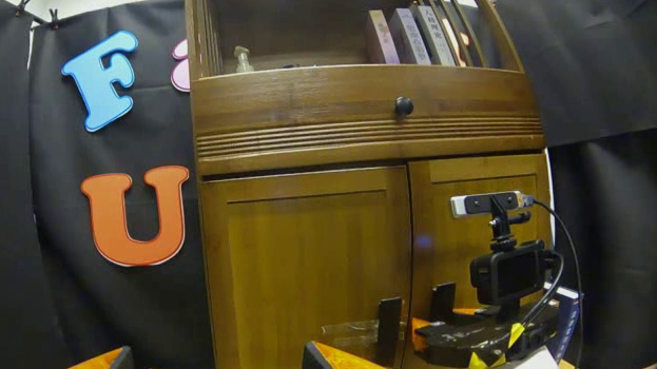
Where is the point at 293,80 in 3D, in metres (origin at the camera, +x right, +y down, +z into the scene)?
(-0.038, -0.152, 0.417)

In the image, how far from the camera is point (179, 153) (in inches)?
32.36

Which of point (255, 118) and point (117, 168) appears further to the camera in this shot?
point (117, 168)

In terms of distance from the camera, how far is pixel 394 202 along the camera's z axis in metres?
0.430

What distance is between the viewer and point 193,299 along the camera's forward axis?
2.599 feet

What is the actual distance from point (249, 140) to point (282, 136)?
40mm

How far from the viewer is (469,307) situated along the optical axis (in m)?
0.445

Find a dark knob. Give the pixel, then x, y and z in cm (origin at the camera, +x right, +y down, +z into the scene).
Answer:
(403, 105), at (10.1, -11.3, 42.2)

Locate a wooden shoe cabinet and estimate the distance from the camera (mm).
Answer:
[364,167], 423 mm

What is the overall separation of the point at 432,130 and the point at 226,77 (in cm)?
28.2

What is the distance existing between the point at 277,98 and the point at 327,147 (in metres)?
0.092

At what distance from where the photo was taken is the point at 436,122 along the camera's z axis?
44.1cm

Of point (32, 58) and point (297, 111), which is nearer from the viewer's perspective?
point (297, 111)

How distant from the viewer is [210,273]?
1.261ft

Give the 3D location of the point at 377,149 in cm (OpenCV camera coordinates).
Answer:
(6.3, -5.0, 42.4)

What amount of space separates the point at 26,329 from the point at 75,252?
0.966ft

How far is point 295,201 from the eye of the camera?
1.329ft

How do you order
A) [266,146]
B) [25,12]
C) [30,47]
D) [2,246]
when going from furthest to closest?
1. [30,47]
2. [25,12]
3. [2,246]
4. [266,146]

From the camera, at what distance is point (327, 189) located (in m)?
0.412
